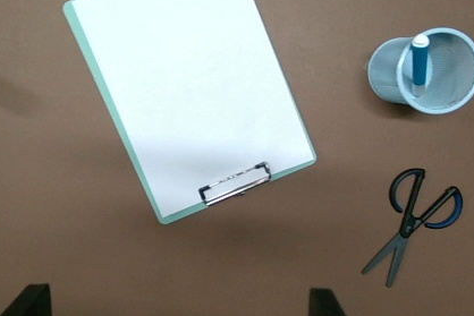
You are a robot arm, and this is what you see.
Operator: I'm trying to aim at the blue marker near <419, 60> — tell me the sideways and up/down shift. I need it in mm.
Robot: 233mm right, 108mm up
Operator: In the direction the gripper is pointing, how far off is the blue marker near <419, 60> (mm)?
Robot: about 312mm
